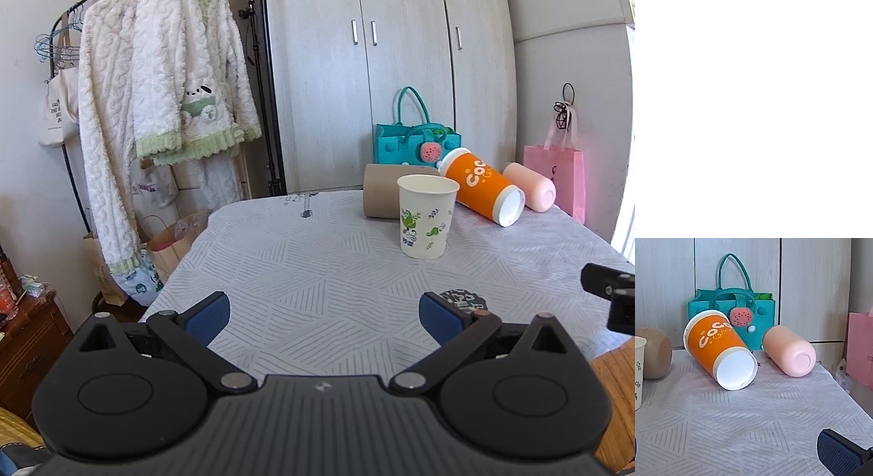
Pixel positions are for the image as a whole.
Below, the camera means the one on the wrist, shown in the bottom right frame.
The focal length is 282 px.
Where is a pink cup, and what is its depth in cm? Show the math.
Pixel: (789, 355)
Opposite edges: (776, 364), (802, 337)
Size in the image = √((802 - 776)² + (364 - 337)²) = 37 px
Actual size ≈ 5.6 cm
Distance from the camera = focal length · actual size / size in the image = 282 · 5.6 / 37 = 42.7 cm
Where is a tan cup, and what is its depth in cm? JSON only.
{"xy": [653, 351], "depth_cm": 37.6}
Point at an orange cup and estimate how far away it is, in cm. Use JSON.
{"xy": [721, 349], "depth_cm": 36.9}
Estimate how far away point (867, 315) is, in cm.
93.3
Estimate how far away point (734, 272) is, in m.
1.06
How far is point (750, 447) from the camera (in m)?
0.26
